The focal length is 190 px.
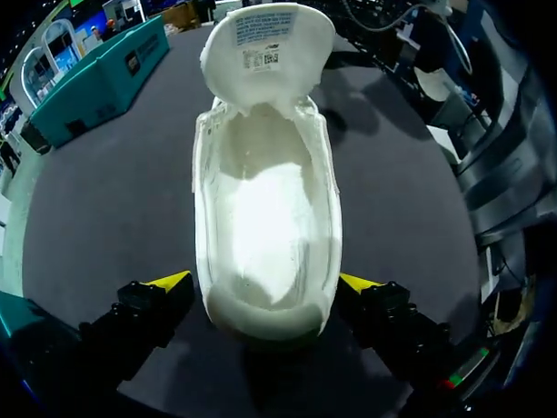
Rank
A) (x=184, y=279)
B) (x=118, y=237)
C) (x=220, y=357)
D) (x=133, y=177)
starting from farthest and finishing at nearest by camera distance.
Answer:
(x=133, y=177) > (x=118, y=237) > (x=220, y=357) > (x=184, y=279)

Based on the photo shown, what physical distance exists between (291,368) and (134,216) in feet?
0.79

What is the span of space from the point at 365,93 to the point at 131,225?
446 millimetres

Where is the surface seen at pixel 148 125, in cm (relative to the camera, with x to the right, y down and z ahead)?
(-21.0, -13.5, 23.9)

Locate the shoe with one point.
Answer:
(264,217)

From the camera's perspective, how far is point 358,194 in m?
0.21

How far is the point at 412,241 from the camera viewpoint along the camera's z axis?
0.637ft

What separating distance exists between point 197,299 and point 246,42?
207 millimetres

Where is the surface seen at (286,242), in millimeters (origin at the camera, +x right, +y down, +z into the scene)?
(7, 29, 166)

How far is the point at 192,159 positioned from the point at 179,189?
4.3cm

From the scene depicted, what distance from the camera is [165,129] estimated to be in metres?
0.23

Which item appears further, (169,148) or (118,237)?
(169,148)

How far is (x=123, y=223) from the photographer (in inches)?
7.05

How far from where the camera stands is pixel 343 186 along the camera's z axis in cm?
21.5

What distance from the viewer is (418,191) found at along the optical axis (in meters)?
0.22

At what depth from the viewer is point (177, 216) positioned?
189 millimetres

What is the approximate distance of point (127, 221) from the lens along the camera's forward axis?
0.592 ft

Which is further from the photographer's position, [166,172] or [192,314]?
[166,172]
